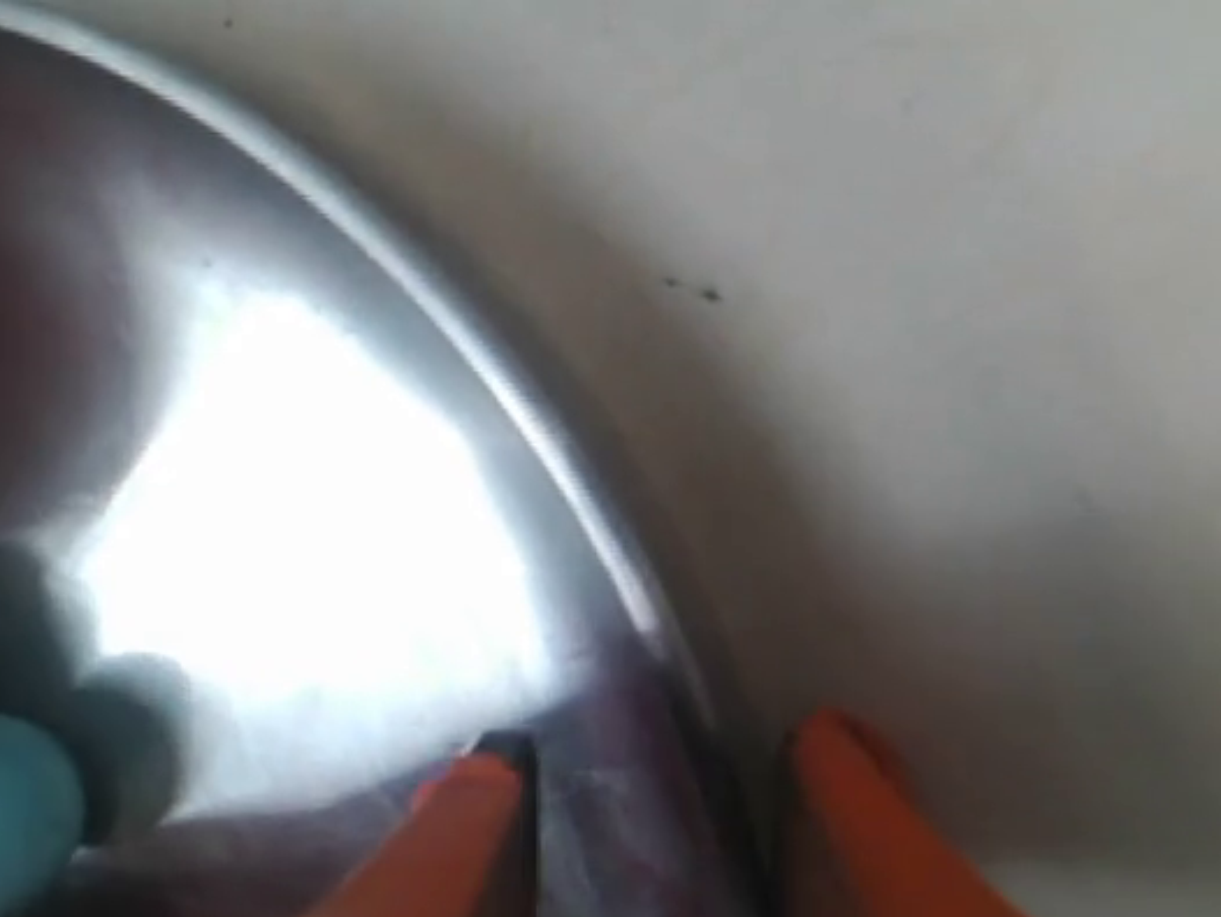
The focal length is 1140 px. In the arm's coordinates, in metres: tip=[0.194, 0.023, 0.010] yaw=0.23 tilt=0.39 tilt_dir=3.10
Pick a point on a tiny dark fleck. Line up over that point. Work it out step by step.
Tiny dark fleck: at (706, 293)
Going straight down, the gripper lands at: (695, 769)
Error right in the picture: about -0.006 m
Error up in the picture: about 0.052 m
Picture right, in the arm's axes = (cos(yaw), sin(yaw)) = (cos(0.23), sin(0.23)) = (0.974, 0.228)
Picture up, in the arm's axes = (-sin(yaw), cos(yaw)) = (-0.228, 0.974)
Move = error right * picture right + error up * picture up = -0.006 * (0.974, 0.228) + 0.052 * (-0.228, 0.974) = (-0.018, 0.049) m
Target = tip + move = (0.194, 0.023) + (-0.018, 0.049) = (0.176, 0.072) m
Length of the move = sqrt((-0.018)^2 + 0.049^2) = 0.052 m
Already lined up (within 0.02 m)? 0.052 >= 0.02, so no
